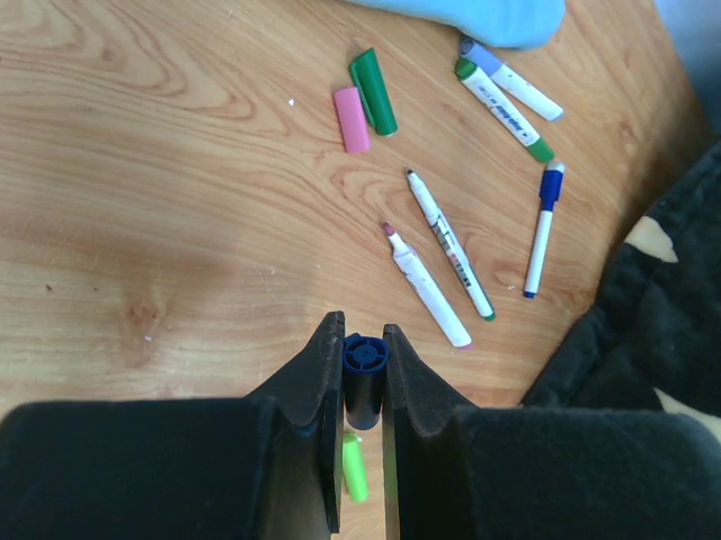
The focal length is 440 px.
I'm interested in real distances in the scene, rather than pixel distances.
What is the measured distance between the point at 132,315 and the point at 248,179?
73mm

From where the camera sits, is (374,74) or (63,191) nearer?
(63,191)

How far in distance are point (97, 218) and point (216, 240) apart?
0.146 feet

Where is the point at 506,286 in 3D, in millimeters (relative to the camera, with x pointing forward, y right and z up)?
(337, 106, -9)

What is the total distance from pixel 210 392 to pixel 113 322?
0.167 ft

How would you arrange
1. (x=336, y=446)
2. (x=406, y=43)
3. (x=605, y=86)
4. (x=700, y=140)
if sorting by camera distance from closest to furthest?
1. (x=336, y=446)
2. (x=406, y=43)
3. (x=605, y=86)
4. (x=700, y=140)

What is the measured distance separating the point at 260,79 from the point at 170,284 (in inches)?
3.75

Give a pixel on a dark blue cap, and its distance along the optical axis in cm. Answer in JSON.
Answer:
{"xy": [365, 388], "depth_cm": 11.5}

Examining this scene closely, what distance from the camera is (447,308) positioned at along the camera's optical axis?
0.905ft

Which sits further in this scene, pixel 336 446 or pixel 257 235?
pixel 257 235

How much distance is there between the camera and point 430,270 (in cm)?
27.7

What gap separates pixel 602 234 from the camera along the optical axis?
0.448m

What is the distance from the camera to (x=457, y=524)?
0.135ft

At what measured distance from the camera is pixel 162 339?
0.175 meters

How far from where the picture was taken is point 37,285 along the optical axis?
146 millimetres

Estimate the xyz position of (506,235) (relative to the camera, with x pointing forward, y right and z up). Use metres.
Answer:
(0.329, 0.104, 0.029)

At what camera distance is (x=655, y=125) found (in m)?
0.516

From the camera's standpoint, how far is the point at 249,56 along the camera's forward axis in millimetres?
185
